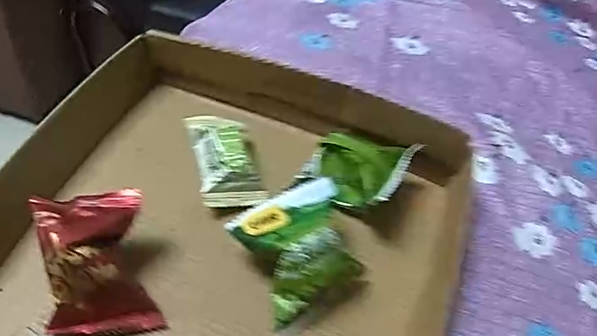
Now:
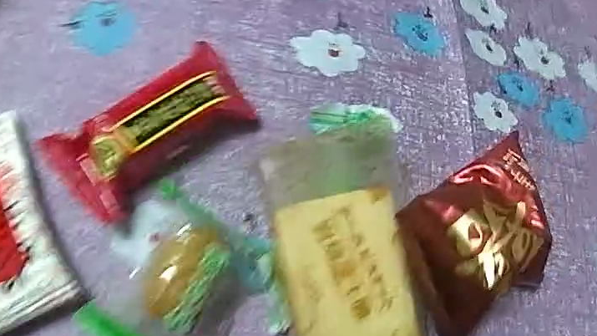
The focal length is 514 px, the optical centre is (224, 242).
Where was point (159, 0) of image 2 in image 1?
[576, 327]
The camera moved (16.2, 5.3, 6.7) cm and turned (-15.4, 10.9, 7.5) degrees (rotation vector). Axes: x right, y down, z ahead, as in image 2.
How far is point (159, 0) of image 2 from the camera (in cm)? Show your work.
Same point in image 1: (576, 327)
Lens distortion: too large to triangulate
Depth by eye ≈ 18.2 cm
